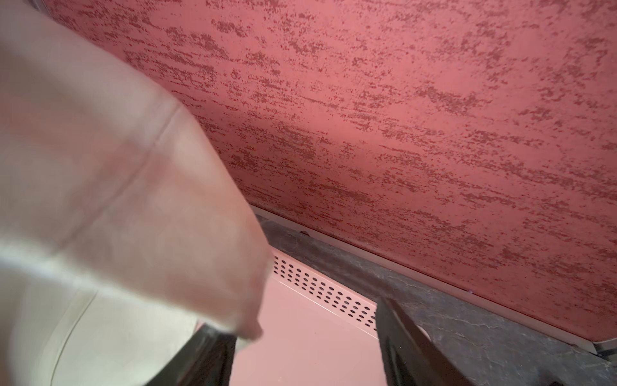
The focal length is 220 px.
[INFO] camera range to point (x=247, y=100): 37.6 cm
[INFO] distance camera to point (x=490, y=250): 37.9 cm
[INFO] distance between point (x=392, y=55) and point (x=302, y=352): 41.0 cm
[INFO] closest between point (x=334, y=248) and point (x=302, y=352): point (x=302, y=352)
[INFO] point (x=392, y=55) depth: 26.0 cm
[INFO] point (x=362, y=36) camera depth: 26.0 cm
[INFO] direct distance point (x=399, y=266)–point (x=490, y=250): 16.2 cm
